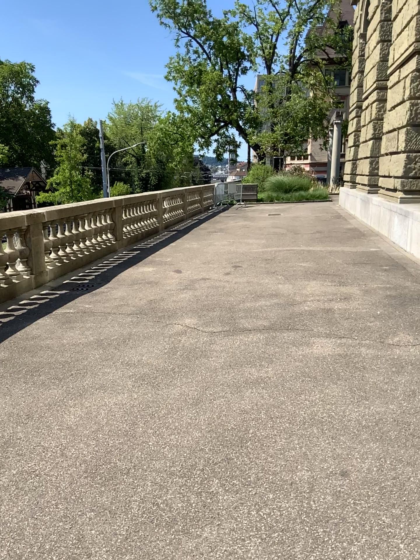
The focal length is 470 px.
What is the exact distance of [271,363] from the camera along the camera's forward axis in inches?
143

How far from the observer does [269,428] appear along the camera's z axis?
2.72m

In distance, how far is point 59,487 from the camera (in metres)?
2.26

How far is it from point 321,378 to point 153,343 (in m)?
1.53

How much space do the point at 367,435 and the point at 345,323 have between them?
1952 millimetres

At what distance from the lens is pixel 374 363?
3.63 meters

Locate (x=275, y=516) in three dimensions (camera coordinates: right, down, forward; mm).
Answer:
(290, 1056, 2027)

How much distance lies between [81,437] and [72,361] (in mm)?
1245

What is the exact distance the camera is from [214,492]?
2.19 m

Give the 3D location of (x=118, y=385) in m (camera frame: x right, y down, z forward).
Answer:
(-0.66, 0.80, 3.35)

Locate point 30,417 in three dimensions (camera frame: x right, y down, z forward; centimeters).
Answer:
(-114, 92, 297)

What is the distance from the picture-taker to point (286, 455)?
2.47m

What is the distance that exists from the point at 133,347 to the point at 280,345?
1272 mm

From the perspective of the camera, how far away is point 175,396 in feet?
10.3

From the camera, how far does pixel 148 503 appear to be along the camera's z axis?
2137mm

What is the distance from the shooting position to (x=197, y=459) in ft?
8.02

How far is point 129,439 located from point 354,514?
4.15ft
